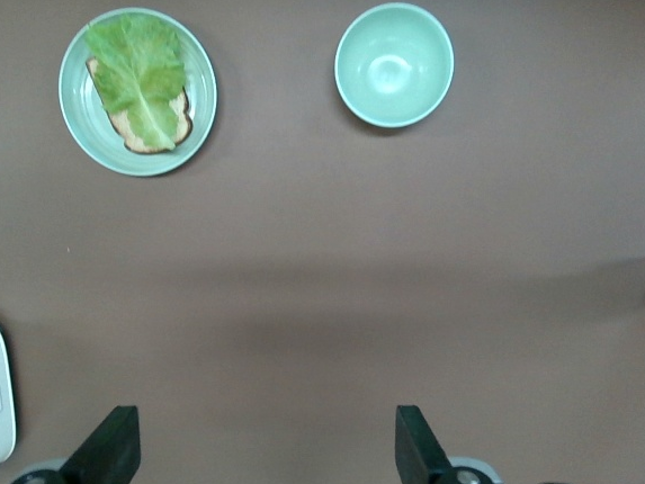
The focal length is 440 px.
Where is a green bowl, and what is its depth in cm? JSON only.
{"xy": [394, 56], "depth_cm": 53.3}
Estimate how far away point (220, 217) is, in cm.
58.6
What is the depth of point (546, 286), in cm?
58.3
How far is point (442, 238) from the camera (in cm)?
57.8
